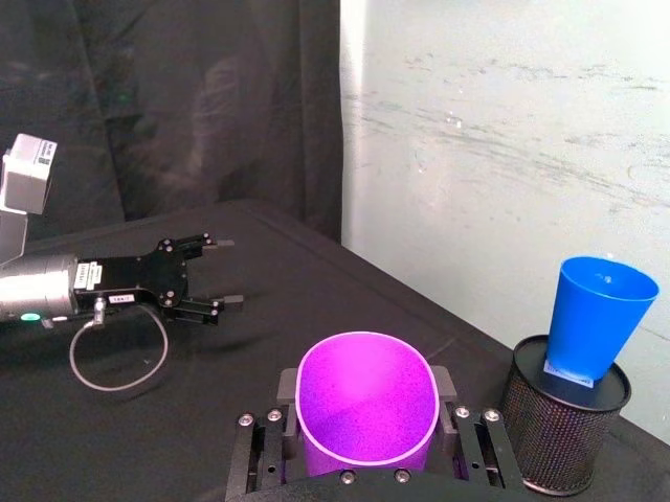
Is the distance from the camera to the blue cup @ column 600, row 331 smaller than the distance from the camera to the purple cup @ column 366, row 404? no
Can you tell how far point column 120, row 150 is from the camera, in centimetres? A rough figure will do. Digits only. 74
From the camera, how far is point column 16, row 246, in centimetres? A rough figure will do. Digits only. 32
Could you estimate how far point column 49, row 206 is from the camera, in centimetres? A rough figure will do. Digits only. 71
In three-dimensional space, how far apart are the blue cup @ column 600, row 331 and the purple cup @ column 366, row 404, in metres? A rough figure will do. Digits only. 0.21
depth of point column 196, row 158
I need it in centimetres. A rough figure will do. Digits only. 82
